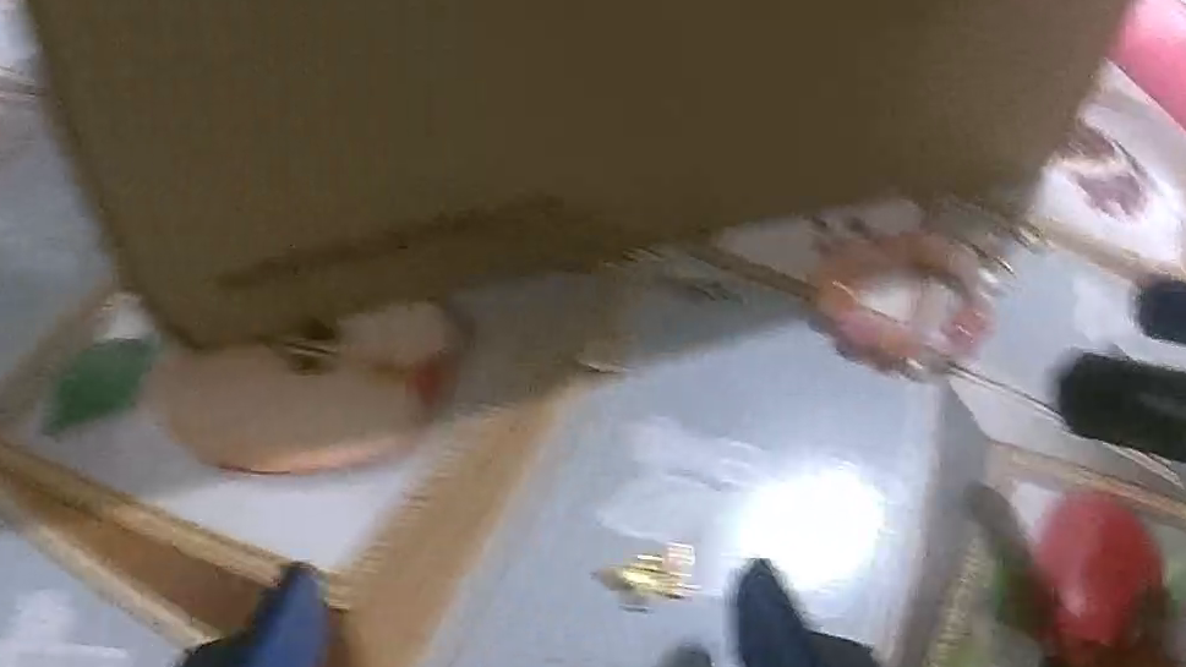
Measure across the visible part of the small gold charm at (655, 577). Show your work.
Real span ≈ 1.6 cm
Opposite edges: (617, 591), (693, 565)
Span in pixels = √((693 - 617)² + (591 - 565)²) = 80 px
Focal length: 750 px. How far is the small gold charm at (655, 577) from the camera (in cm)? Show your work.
Distance = focal length × real span / span in pixels = 750 × 1.6 / 80 = 15.0 cm
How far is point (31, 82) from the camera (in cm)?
24.6
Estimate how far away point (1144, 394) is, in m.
0.112
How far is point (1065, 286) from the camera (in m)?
0.201
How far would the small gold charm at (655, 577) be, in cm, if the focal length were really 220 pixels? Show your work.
Distance = focal length × real span / span in pixels = 220 × 1.6 / 80 = 4.4 cm
